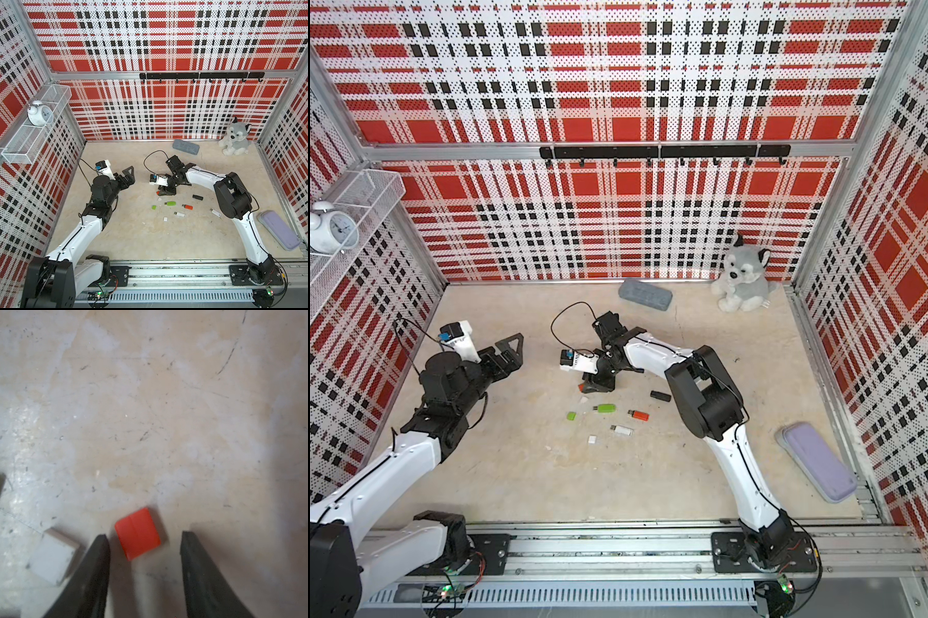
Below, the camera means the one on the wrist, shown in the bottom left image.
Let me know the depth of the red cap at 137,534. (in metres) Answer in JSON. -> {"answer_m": 0.095}
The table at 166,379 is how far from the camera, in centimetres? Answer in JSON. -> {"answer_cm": 11.6}
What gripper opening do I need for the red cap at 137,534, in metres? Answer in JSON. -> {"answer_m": 0.018}
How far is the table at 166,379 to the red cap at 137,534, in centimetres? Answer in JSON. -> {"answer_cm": 7.6}
